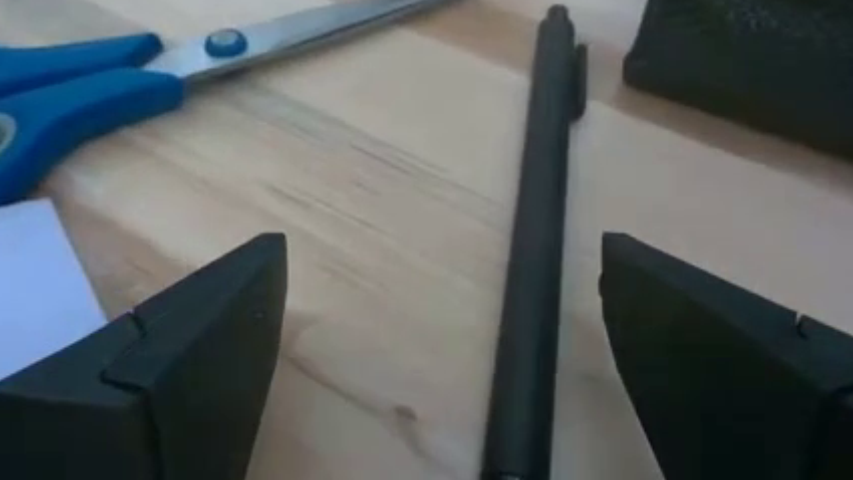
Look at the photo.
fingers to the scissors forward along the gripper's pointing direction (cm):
4.7
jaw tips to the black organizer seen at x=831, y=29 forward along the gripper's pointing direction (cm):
4.1
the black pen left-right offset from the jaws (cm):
right 1.1
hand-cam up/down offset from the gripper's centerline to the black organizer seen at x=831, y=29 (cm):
up 3.0
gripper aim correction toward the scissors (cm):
left 9.4; up 1.2
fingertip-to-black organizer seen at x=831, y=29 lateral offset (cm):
right 8.5
